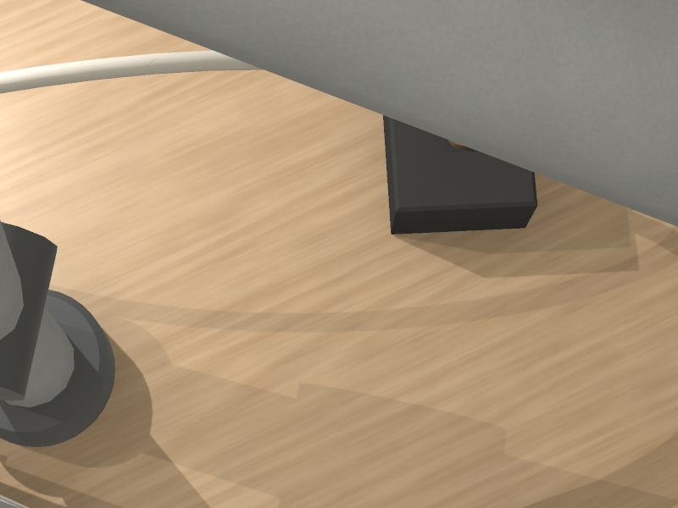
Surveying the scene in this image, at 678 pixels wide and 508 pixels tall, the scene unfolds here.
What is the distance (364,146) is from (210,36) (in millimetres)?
584

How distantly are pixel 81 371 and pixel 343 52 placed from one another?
0.53m

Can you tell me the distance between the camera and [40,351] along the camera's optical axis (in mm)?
640

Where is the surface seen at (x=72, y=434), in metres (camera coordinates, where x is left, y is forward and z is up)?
(0.143, 0.732, -0.097)

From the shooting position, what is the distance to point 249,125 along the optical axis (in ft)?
2.60

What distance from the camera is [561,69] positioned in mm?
220

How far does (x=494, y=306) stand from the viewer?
76.8 centimetres

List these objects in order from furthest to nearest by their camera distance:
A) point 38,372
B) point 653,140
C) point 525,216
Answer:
point 525,216 > point 38,372 > point 653,140

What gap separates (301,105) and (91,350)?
192 mm

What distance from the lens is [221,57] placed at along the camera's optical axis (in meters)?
0.60

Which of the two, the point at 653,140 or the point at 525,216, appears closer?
the point at 653,140

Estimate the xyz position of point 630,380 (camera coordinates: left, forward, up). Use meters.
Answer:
(-0.162, 0.758, -0.071)

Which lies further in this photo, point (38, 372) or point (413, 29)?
point (38, 372)

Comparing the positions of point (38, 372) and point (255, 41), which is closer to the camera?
point (255, 41)

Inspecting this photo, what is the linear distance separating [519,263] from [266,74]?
18.5 cm

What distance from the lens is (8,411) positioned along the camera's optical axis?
712 mm

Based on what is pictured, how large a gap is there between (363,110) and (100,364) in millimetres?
214

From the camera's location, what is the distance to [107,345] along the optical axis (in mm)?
730

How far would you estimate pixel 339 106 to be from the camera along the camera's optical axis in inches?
31.38

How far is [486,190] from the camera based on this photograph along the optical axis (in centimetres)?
73.5

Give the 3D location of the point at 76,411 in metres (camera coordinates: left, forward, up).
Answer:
(0.137, 0.713, -0.083)

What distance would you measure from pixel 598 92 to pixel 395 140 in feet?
1.70

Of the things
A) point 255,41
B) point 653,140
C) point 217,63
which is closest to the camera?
point 255,41
